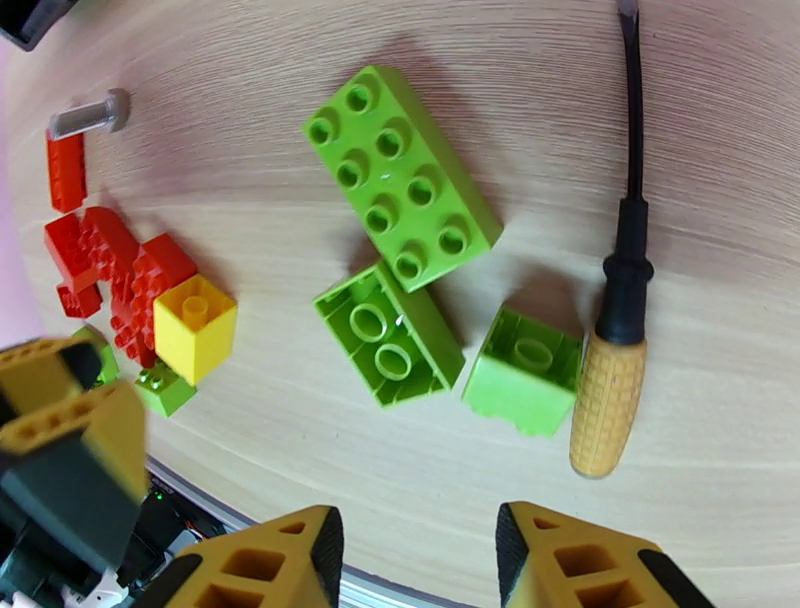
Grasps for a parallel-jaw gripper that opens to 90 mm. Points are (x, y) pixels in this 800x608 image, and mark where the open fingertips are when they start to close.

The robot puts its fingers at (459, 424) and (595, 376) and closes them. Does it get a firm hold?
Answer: No

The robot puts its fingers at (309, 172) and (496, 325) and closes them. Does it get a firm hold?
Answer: No

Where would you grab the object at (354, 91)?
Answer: [[343, 213], [493, 135]]

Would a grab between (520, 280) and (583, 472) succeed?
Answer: Yes

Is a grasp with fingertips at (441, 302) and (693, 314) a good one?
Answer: No

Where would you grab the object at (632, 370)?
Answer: [[567, 270], [680, 282]]

